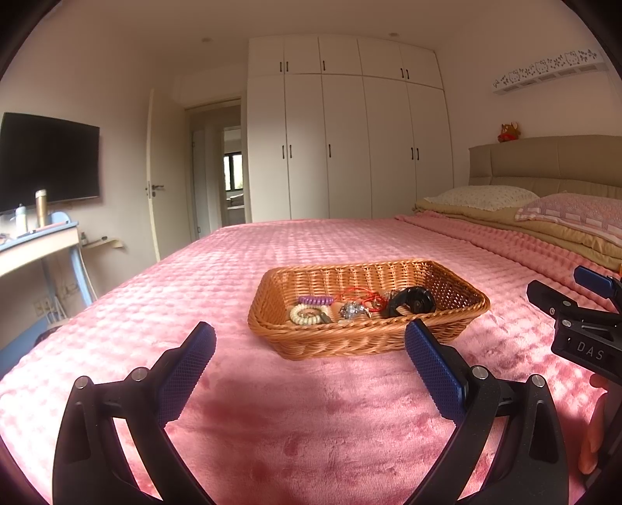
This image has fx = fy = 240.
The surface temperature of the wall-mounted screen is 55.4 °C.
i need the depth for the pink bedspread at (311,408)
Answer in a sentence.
It's roughly 0.18m from the lens.
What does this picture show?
A gripper's two jaws are in front of a wicker basket of small items on a pink-covered bed, in a bedroom with white wardrobes and a wall-mounted screen.
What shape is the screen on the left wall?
Rectangular
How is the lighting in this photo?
The room is lit with soft, fairly even light, with some shadow on the near part of the bed.
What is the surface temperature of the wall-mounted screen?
The surface temperature of the wall-mounted screen is 55.4 °C.
